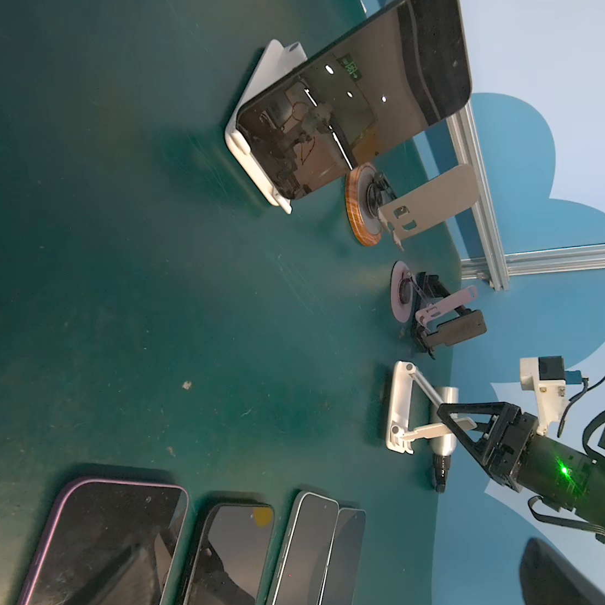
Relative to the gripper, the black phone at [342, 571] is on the right.
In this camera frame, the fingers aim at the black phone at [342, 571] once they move down.
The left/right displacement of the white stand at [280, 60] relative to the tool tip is forty millimetres to the left.
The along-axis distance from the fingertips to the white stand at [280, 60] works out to two hundred ninety-two millimetres.
